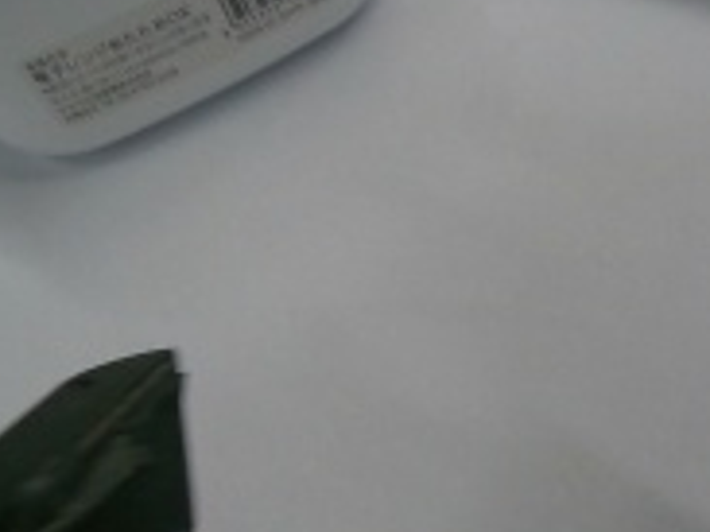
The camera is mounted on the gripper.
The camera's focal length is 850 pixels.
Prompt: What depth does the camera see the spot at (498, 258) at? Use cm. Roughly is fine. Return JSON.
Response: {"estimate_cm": 17}

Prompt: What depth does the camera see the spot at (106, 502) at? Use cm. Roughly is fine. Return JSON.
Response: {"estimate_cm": 7}

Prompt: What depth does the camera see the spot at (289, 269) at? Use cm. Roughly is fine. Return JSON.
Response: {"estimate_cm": 18}

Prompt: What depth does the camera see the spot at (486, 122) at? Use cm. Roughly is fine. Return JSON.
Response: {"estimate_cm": 19}

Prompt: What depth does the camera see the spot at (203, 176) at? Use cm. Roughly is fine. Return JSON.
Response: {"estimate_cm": 20}

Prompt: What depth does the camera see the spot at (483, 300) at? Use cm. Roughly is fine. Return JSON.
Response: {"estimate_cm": 16}

